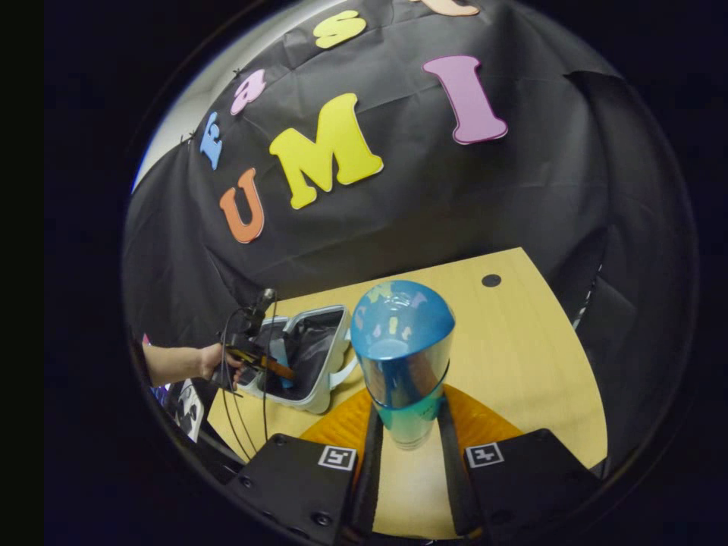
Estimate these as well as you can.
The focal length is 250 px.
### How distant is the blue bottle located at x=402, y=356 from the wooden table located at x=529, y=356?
Around 438mm, point to point.

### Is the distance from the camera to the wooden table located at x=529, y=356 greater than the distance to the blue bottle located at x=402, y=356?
Yep.

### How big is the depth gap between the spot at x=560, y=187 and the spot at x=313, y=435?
Estimated 442mm.

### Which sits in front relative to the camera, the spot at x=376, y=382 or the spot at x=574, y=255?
It's the spot at x=376, y=382.

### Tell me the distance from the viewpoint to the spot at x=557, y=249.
It's roughly 633mm from the lens.

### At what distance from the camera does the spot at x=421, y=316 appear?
Roughly 74mm from the viewpoint.

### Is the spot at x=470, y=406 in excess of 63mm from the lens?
Yep.

